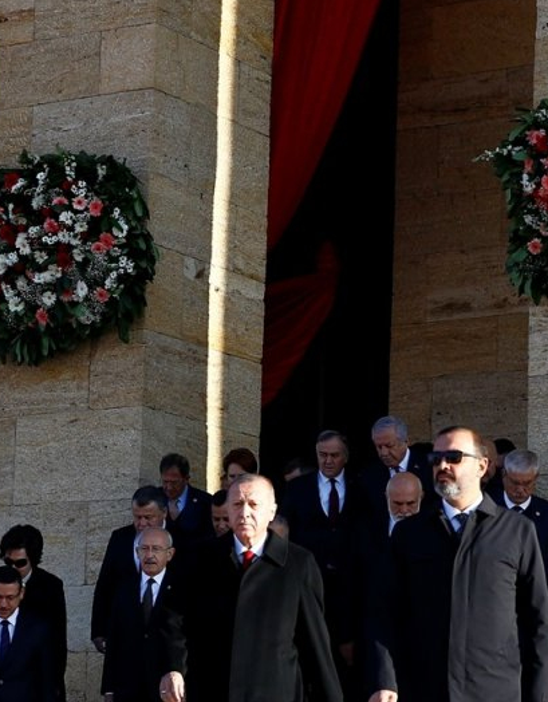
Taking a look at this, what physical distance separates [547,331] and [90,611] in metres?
3.13

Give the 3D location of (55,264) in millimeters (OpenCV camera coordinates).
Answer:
(-1263, -500, 13485)

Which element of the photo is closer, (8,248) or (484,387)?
(8,248)

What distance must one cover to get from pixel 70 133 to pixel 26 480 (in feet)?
6.92

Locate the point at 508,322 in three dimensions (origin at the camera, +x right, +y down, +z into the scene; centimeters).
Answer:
(168, -20, 1682)

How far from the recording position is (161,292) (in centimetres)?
1368

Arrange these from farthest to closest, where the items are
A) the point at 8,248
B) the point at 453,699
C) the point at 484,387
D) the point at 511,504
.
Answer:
the point at 484,387 → the point at 8,248 → the point at 511,504 → the point at 453,699

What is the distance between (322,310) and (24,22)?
4107 mm

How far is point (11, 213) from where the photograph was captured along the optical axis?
537 inches

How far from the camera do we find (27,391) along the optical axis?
13885mm

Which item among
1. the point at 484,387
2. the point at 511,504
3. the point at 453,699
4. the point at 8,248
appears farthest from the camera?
the point at 484,387

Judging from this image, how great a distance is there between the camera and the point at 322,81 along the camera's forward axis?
14.7m

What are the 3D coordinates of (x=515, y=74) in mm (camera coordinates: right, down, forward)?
(1749, -2007, 17128)

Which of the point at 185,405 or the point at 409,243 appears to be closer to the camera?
the point at 185,405

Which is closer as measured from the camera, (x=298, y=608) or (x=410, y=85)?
(x=298, y=608)

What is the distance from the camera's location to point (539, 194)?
12159mm

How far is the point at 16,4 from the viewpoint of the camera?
14400mm

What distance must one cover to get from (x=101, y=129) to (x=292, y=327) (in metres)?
3.94

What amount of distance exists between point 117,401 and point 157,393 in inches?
9.4

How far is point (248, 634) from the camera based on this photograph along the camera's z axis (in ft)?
27.7

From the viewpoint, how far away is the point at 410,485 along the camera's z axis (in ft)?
35.4

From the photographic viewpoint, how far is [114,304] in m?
13.4

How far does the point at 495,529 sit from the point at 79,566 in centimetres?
569
